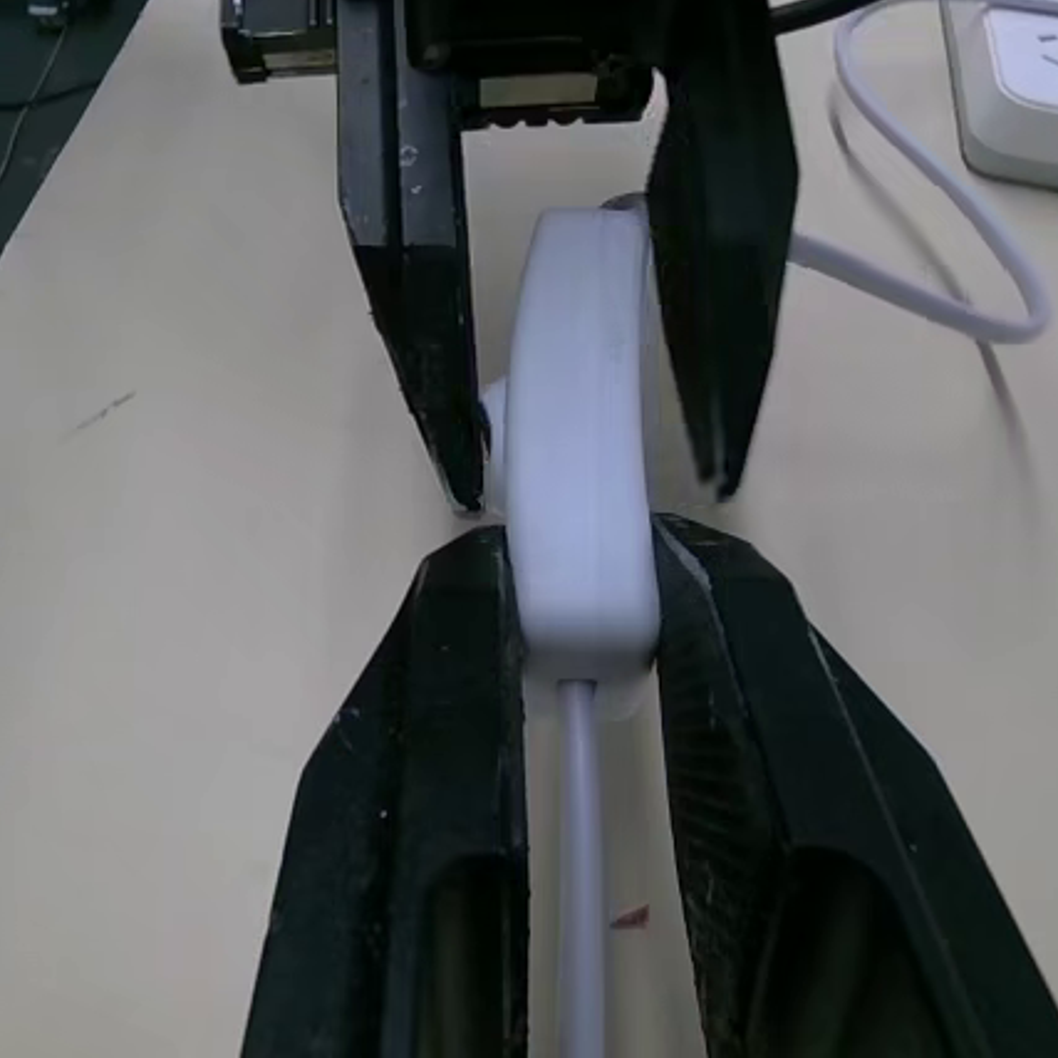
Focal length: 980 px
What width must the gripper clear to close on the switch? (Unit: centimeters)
1.3 cm
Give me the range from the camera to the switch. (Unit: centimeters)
9.0 cm
